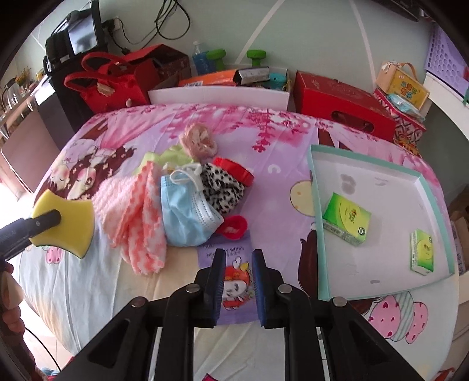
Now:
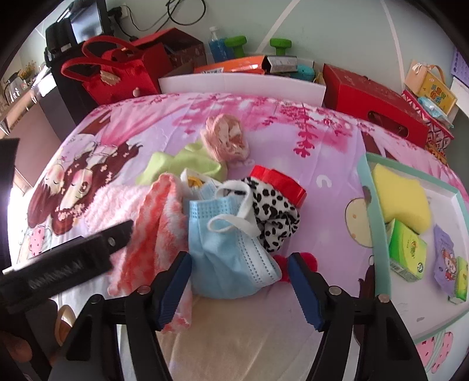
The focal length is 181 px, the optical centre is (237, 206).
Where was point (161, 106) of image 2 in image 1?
[150, 116]
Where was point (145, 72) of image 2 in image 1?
[136, 85]
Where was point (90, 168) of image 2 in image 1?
[93, 167]
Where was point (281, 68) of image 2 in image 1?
[252, 79]
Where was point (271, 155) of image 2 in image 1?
[234, 152]
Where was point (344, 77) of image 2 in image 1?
[311, 82]
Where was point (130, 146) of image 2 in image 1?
[126, 149]
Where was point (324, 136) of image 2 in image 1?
[281, 135]
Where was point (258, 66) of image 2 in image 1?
[231, 79]
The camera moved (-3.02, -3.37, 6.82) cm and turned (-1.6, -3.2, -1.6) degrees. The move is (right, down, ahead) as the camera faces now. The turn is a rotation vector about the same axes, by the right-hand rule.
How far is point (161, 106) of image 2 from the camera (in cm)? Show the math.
Match in image 1: (150, 116)
Lens distortion: too large to triangulate
Depth: about 31.8 cm
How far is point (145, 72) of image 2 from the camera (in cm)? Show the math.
Match in image 1: (136, 85)
Lens distortion: too large to triangulate
Depth: about 31.0 cm
